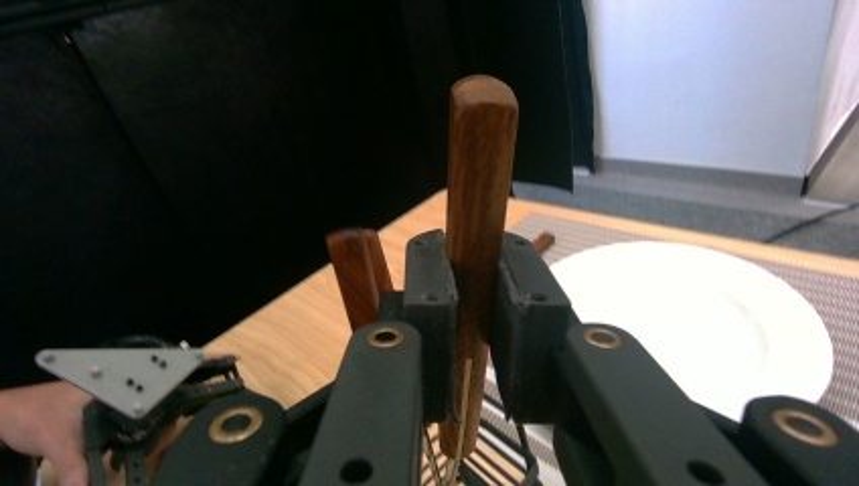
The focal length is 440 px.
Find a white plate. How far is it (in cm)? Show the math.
Position in the image: (728, 329)
Edges: (604, 245), (818, 398)
Apparent size = sqrt((818 - 604)^2 + (398 - 245)^2) = 263 px
Actual size ≈ 19.8 cm
Distance = focal length * actual size / apparent size = 440 * 19.8 / 263 = 33.1 cm
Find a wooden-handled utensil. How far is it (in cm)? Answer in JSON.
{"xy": [487, 154], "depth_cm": 7.7}
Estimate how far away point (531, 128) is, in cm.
156.1
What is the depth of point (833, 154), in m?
1.673
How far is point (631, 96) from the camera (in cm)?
179.4
